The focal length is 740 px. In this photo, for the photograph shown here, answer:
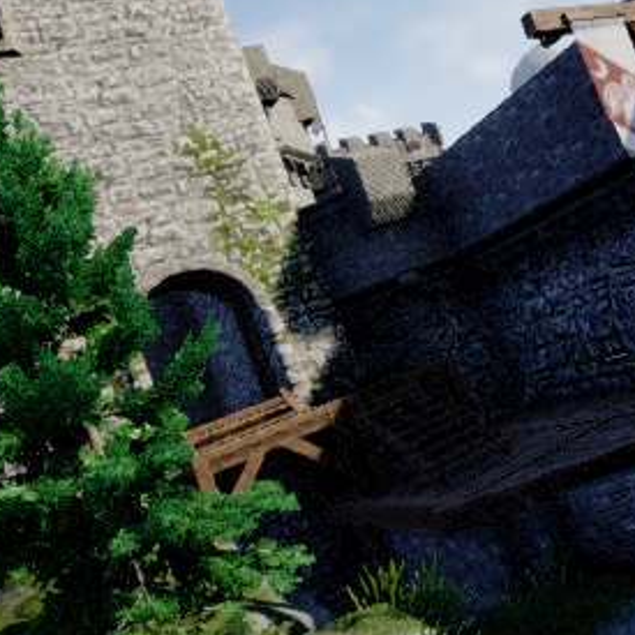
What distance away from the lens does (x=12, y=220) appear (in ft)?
30.6

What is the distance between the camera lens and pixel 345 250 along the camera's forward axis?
19.4 m

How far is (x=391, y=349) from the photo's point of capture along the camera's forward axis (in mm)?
19601

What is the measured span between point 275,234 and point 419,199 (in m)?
3.81

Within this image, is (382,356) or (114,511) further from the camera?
(382,356)

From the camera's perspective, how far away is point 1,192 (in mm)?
9328

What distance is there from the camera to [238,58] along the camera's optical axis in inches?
794

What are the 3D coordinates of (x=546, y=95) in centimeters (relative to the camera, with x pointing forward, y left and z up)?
(1457, -480, 466)

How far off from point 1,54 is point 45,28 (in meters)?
1.20

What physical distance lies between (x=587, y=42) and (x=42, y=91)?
13113mm

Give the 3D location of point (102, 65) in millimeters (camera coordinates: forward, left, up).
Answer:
(18915, 4877, 6094)

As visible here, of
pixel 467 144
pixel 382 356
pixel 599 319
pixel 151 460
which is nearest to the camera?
pixel 151 460

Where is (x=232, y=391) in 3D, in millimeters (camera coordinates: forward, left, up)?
(24166, 2332, -2193)

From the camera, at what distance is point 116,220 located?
59.9ft

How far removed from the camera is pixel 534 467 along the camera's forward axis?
1169 centimetres

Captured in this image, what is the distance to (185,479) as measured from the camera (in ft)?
54.4

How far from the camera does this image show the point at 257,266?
19.1m

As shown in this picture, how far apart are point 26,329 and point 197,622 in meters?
3.66

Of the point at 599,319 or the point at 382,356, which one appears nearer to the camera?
the point at 599,319

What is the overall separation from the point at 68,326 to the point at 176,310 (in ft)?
52.9

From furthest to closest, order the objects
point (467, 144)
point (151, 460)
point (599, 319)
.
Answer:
1. point (467, 144)
2. point (599, 319)
3. point (151, 460)

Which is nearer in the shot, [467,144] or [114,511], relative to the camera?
[114,511]

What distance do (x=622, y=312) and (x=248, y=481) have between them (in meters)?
8.44
